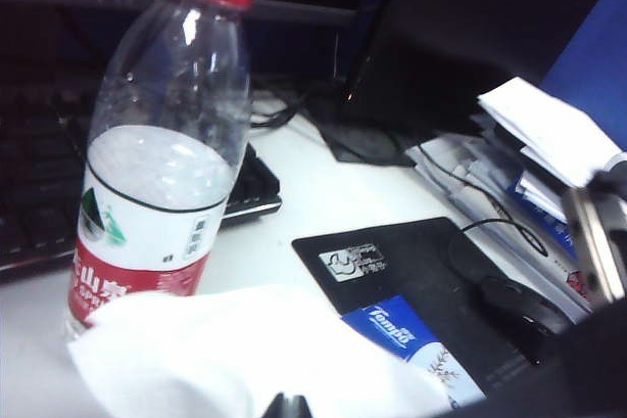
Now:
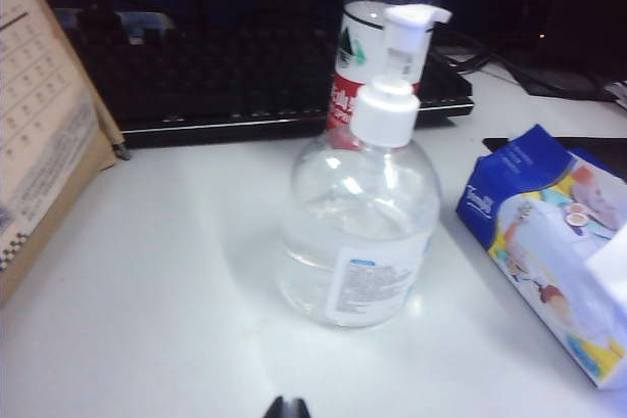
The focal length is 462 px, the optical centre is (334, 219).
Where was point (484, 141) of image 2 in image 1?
[293, 244]
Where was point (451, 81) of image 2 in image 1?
[256, 176]
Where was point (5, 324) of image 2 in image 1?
out of view
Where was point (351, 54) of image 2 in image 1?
[102, 228]
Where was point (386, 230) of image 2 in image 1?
out of view
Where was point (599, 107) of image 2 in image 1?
[401, 176]
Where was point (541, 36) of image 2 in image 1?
[349, 97]
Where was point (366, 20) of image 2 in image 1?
[122, 192]
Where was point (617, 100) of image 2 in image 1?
[415, 166]
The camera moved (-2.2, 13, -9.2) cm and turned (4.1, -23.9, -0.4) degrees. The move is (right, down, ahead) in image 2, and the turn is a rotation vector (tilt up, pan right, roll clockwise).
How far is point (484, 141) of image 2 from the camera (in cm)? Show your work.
In image 1: (293, 244)
Lens distortion: small
Corrected for the turn = (293, 244) rotated by (-4.1, 23.9, 0.4) degrees = (492, 280)
Disparity in y = 280 − 141 = 139 px
Pixels from centre = 280 − 219 = 61 px
Depth = (focal length × move down − pixels from centre × move ahead) / disparity = (462 × 13 − 61 × (-9.2)) / 139 = (6006 − (-561.2)) / 139 = 6567.2 / 139 = 47.2 cm
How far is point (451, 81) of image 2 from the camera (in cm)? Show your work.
In image 1: (256, 176)
Lens distortion: small
Corrected for the turn = (256, 176) rotated by (-4.1, 23.9, 0.4) degrees = (452, 209)
Disparity in y = 209 − 81 = 128 px
Pixels from centre = 209 − 219 = -10 px
Depth = (focal length × move down − pixels from centre × move ahead) / disparity = (462 × 13 − (-10) × (-9.2)) / 128 = (6006 − 92) / 128 = 5914 / 128 = 46.2 cm
